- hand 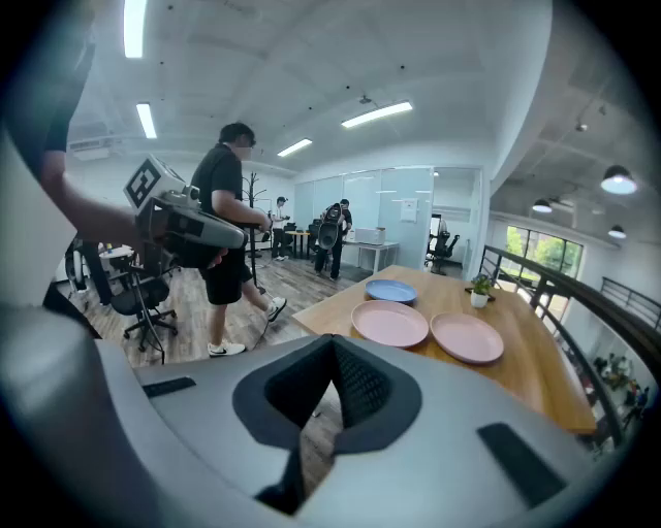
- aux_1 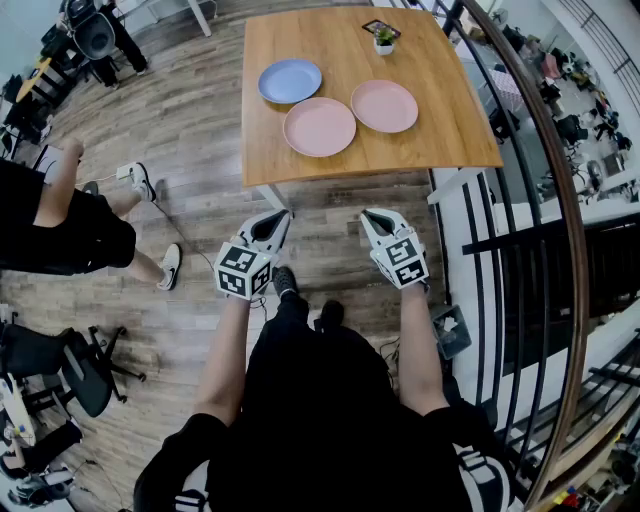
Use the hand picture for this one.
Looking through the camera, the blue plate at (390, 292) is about 72 cm away.
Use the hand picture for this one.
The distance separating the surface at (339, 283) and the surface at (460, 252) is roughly 440 cm.
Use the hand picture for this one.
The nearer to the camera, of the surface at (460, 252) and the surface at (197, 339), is the surface at (197, 339).
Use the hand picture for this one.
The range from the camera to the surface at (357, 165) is 338 cm.
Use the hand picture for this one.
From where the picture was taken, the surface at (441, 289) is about 76 cm away.
